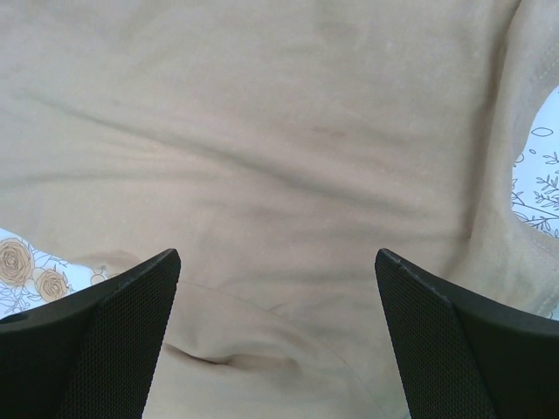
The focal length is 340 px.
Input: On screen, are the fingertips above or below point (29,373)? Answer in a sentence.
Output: The fingertips appear above point (29,373) in the frame.
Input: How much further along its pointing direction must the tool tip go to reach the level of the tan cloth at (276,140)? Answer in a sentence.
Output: For the fingertips to be even with the tan cloth at (276,140), the arm must advance 100 millimeters.
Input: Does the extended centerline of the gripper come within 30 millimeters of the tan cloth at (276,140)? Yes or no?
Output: yes
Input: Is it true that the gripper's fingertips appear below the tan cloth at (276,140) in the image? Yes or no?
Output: Yes.
